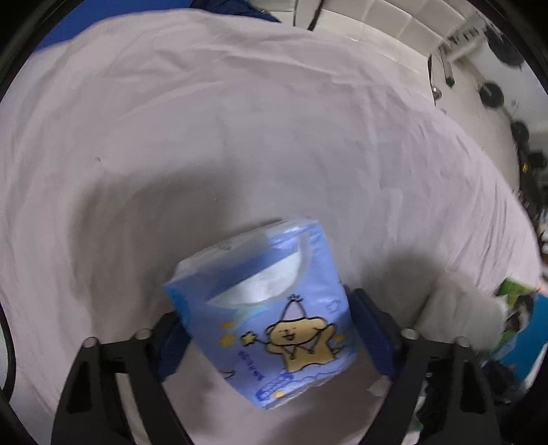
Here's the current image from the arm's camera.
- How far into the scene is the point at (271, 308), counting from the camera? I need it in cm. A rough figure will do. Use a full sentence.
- The point at (271, 308) lies at roughly 8 cm from the camera.
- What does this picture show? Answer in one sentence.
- A dark gripper with knobbly fingers reaches toward a small blue-and-white packet with a yellow star character on it, which lies on a pale, wrinkled cloth.
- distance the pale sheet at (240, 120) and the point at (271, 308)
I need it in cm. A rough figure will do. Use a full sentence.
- The 3D distance between the pale sheet at (240, 120) and the point at (271, 308) comes to 9 cm.
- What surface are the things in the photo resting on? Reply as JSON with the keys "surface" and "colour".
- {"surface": "wrinkled cloth", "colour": "pale greyish white"}
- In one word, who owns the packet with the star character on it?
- Unknown
